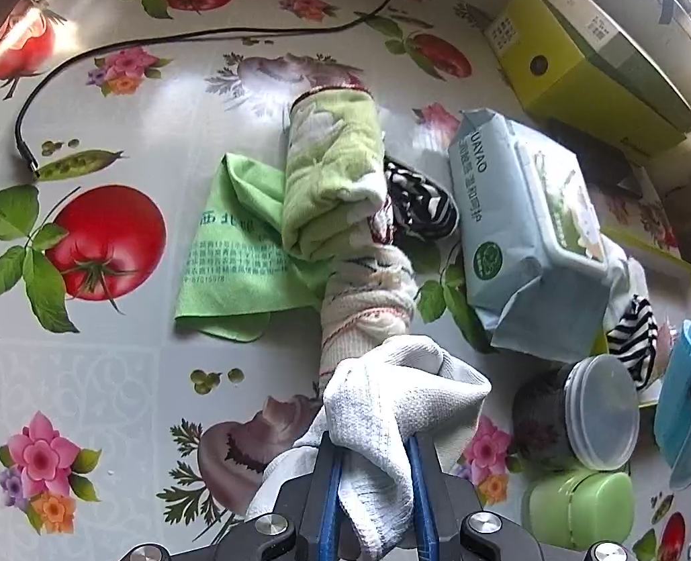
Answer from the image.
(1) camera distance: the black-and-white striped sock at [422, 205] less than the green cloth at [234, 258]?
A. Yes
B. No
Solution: B
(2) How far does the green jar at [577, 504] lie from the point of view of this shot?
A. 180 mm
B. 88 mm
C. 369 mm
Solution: A
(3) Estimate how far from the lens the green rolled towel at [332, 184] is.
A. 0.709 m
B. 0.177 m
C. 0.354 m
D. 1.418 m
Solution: B
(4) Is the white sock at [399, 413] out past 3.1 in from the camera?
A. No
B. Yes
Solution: B
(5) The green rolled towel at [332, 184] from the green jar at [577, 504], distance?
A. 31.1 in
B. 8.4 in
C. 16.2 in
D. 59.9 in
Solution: B
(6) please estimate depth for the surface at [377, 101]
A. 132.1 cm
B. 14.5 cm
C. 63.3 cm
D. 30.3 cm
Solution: D
